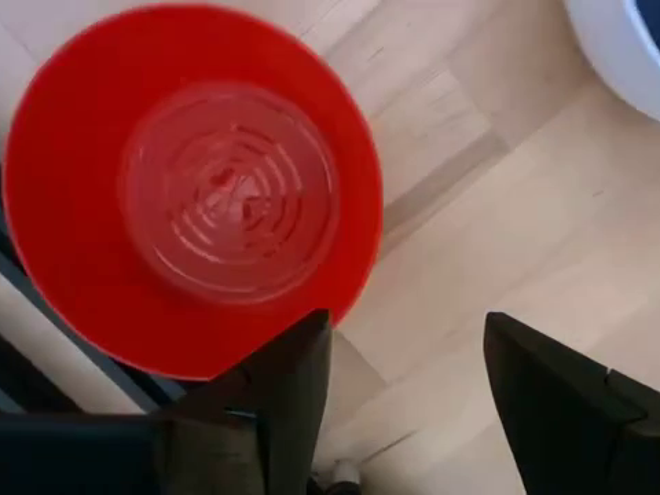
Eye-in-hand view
- Please report the distance between the lens and the red bowl near column 190, row 186. (in centimetres)
= 18.2
- Which is more close to camera, the spot at column 147, row 190 or the spot at column 72, row 303?
= spot at column 72, row 303
- Quick one: depth of the spot at column 314, row 411, in centimetres?
= 8.7
- Which one's nearer, the spot at column 560, row 345 or the spot at column 554, row 125?
= spot at column 560, row 345
